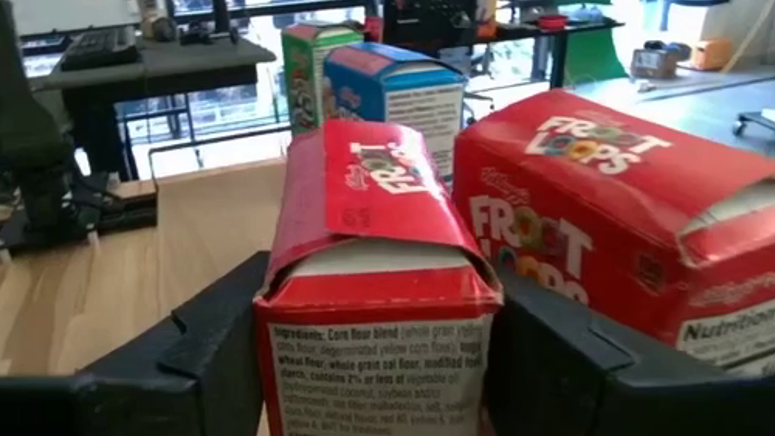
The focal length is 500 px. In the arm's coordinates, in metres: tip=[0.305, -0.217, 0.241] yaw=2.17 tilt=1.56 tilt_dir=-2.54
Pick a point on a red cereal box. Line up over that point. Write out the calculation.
Red cereal box: pixel (375, 276)
Going straight down, the gripper lands at: (373, 269)
Gap right in the image ≈ -0.002 m
Gap up in the image ≈ -0.025 m
Image right, in the arm's axes = (cos(yaw), sin(yaw)) = (cos(2.17), sin(2.17)) = (-0.564, 0.826)
Image up, in the arm's axes = (-sin(yaw), cos(yaw)) = (-0.826, -0.564)
Move = gap right × image right + gap up × image up = -0.002 × (-0.564, 0.826) + (-0.025) × (-0.826, -0.564) = (0.022, 0.012) m
Target = tip + move = (0.305, -0.217) + (0.022, 0.012) = (0.327, -0.205) m
Distance to move = √(0.022² + 0.012²) = 0.025 m
Already lined up (within 0.02 m)? 0.025 ≥ 0.02, so no
